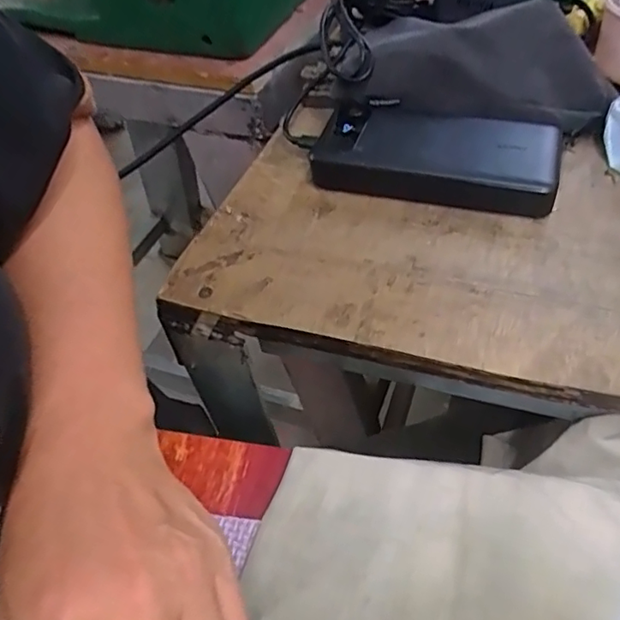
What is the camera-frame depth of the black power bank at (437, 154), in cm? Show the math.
Edges: (310, 149), (559, 181)
Real size across the view ≈ 16.6 cm
Size in the image = √((559 − 310)² + (181 − 149)²) = 251 px
Focal length ≈ 560 px
Distance = focal length × real size ÷ size in the image = 560 × 16.6 ÷ 251 = 37.0 cm
